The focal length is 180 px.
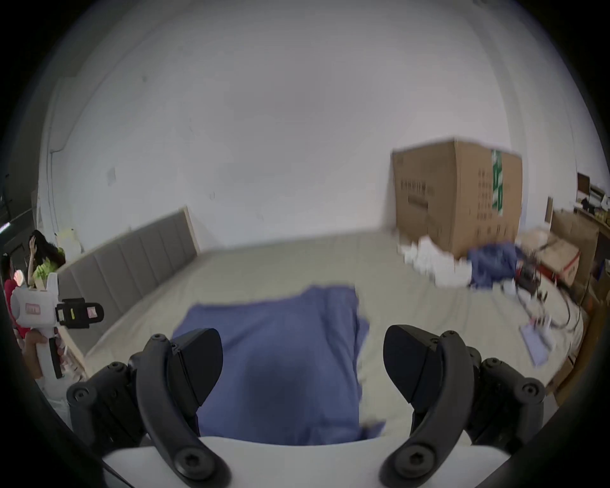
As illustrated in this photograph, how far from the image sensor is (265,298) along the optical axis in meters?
0.626

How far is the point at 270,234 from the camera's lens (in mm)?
1253

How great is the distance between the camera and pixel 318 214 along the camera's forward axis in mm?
1173

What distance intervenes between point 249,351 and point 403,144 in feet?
4.335

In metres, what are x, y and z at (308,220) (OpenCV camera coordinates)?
(0.022, -0.158, 1.194)

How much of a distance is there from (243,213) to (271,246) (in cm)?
32.6

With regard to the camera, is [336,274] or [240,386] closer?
[240,386]

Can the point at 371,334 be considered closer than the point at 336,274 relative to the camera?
Yes

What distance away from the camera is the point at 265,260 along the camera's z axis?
3.092ft

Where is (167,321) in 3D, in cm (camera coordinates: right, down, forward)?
(-53.5, 29.9, 52.9)

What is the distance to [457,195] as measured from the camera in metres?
0.488

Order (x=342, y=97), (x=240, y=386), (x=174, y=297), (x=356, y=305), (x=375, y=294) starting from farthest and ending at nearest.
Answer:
(x=342, y=97) → (x=174, y=297) → (x=375, y=294) → (x=356, y=305) → (x=240, y=386)

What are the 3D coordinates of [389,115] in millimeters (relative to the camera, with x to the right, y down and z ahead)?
(540, -817, 877)

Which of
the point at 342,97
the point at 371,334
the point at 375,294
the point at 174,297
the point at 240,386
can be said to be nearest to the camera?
the point at 240,386

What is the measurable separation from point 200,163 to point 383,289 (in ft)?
4.500

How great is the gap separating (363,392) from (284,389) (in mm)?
165

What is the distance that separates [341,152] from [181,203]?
125.2 centimetres

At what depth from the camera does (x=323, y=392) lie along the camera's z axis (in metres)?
0.288

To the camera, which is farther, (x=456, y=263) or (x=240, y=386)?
(x=456, y=263)

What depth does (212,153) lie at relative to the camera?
105.9 centimetres

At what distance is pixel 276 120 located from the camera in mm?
958

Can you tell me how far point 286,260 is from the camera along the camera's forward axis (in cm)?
90.1

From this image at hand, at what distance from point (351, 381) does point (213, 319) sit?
0.476 m
